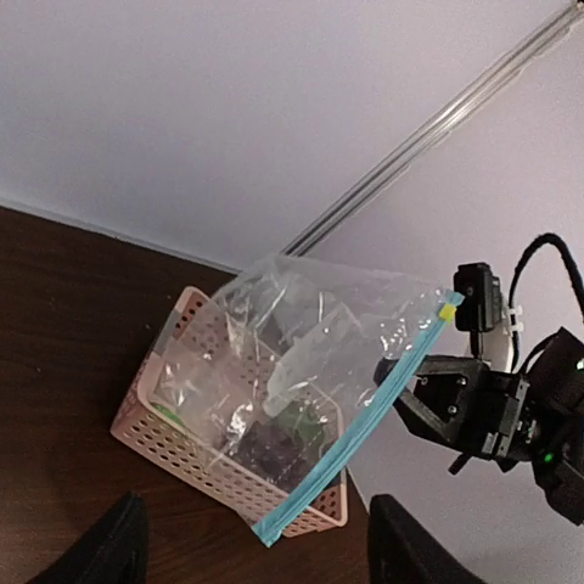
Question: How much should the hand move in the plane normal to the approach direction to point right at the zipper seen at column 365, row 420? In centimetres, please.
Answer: 6.2cm to the right, then 6.7cm down

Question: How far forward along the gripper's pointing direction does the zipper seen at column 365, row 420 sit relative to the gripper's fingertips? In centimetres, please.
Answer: 11.4cm

